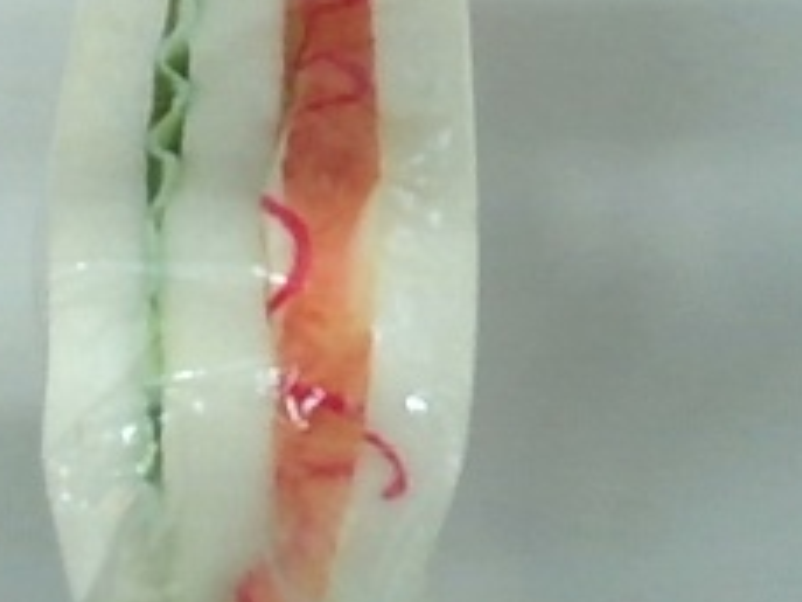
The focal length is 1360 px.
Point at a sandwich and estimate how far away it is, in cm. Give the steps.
Pixel: (257, 418)
Edges: (42, 438), (466, 447)
Apparent size = √((466 - 42)² + (447 - 438)²) = 424 px
True size ≈ 4.2 cm
Depth = focal length × true size / apparent size = 1360 × 4.2 / 424 = 13.5 cm
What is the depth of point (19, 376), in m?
0.261
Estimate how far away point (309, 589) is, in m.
0.128
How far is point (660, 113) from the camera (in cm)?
24.8
